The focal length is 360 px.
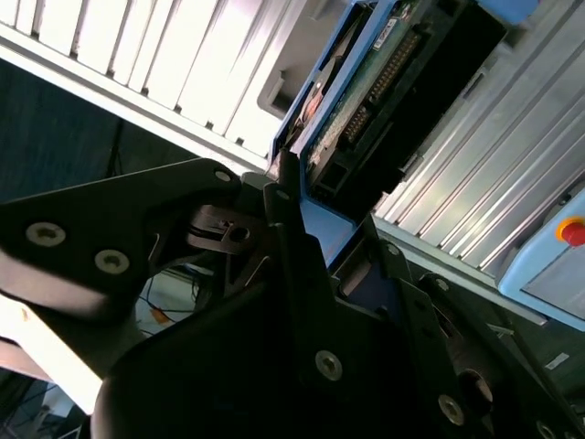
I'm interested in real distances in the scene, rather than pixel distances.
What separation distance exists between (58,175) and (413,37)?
1.54 metres

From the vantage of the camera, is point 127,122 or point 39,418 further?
point 39,418

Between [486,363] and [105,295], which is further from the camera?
[486,363]

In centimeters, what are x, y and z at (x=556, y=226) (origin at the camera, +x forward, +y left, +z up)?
(45.1, -33.4, -1.2)

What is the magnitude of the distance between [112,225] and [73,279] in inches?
0.66

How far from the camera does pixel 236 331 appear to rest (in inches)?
2.87

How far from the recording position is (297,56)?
0.38 metres

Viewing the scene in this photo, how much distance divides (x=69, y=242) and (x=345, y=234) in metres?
0.10

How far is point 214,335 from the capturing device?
0.07 m

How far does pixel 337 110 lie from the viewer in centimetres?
14.9

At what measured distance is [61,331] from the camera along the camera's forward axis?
6.6cm

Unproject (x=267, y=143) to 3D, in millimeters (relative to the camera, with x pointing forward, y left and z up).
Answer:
(441, 29, 89)

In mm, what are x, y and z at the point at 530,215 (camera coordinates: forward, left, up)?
(494, -329, 2)

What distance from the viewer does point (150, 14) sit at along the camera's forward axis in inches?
14.58

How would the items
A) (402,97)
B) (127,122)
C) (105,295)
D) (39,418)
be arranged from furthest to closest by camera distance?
(39,418), (127,122), (402,97), (105,295)

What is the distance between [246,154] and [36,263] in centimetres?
39.4

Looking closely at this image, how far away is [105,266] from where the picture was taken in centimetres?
6.9

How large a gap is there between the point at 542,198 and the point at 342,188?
1.527ft

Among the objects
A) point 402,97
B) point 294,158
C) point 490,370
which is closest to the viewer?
point 490,370

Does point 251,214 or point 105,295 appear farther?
point 251,214

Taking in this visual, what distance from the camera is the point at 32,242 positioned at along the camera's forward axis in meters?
0.07

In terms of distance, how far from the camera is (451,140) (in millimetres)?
438

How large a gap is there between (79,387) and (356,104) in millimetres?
115
